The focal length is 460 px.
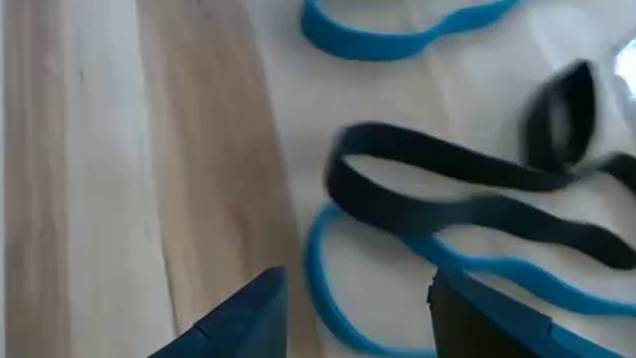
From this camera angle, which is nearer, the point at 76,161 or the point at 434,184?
the point at 76,161

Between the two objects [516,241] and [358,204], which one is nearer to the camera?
[358,204]

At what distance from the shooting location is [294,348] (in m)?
0.140

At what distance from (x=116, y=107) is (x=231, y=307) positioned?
0.108 metres

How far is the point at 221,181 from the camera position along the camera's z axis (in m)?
0.157

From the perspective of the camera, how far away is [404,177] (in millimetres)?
174

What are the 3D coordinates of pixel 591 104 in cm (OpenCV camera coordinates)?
(11.4, -3.1, 19.2)

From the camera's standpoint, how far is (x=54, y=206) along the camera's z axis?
14.2 centimetres

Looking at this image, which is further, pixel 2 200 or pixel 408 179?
pixel 408 179

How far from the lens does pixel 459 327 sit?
0.085 m

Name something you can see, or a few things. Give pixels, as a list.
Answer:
- long black band [499, 206]
- blue band [428, 6]

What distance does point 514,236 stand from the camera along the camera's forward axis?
174 millimetres

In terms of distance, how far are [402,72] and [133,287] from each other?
0.433ft

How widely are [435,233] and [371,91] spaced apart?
0.203 feet

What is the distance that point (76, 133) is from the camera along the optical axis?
152 millimetres

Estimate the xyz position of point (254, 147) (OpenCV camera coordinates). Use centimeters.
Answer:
(-2.2, -1.1, 16.5)

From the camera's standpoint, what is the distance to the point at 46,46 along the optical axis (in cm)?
16.3

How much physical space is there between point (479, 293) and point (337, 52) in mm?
128
